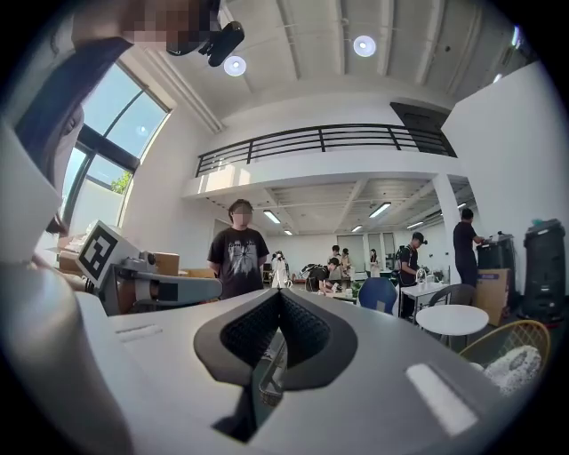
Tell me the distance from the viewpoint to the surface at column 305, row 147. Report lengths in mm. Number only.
2424

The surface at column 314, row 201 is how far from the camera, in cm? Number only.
356.5

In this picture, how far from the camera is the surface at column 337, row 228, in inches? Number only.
220.7

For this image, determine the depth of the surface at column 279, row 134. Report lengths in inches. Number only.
104.8

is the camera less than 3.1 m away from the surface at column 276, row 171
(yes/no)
Yes.

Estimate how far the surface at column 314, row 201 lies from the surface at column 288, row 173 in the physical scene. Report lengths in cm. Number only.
160.2

